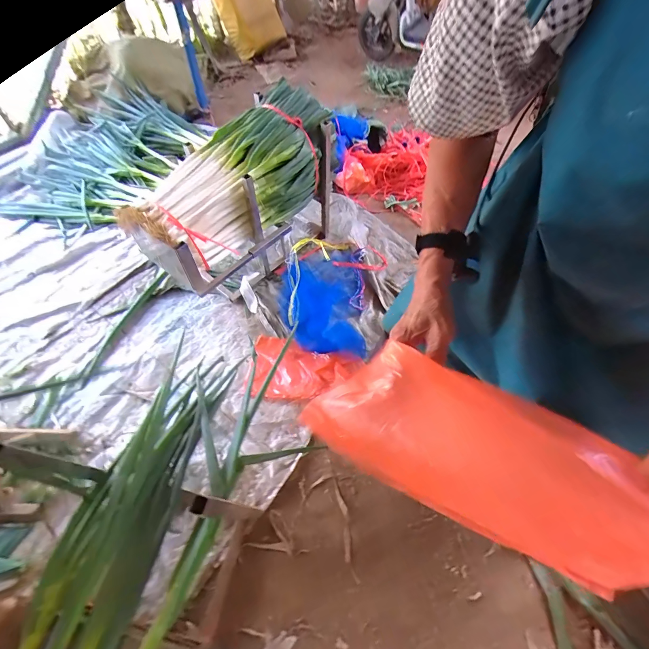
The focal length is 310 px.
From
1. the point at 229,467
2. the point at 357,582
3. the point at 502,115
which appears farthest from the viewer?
the point at 357,582

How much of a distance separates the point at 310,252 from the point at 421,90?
3.351 feet

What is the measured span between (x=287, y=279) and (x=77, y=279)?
0.85 m

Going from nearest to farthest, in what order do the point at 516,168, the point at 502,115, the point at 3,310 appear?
1. the point at 502,115
2. the point at 516,168
3. the point at 3,310

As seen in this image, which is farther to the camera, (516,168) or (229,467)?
(229,467)

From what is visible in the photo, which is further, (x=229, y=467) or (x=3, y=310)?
(x=3, y=310)

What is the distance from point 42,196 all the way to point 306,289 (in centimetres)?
144.7

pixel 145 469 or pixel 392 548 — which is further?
pixel 392 548

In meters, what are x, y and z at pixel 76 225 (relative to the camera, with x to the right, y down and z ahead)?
(-1.143, -0.458, 1.448)

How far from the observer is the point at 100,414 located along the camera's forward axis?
3.123 ft

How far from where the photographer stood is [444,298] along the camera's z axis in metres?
0.40

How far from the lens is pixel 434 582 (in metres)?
0.76

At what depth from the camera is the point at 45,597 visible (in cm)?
57.4

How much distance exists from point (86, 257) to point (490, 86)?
1.59m

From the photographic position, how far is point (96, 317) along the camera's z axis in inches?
46.16

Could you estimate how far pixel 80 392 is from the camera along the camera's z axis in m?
1.01

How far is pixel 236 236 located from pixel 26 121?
1665mm

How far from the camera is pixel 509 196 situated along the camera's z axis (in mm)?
437

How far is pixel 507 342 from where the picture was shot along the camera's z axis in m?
0.51

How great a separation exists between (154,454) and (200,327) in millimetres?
538

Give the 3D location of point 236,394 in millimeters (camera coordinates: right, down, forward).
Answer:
(-282, 226, 1010)

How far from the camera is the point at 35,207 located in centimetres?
149.5

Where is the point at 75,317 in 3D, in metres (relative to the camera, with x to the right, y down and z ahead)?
(-0.923, -0.028, 1.165)
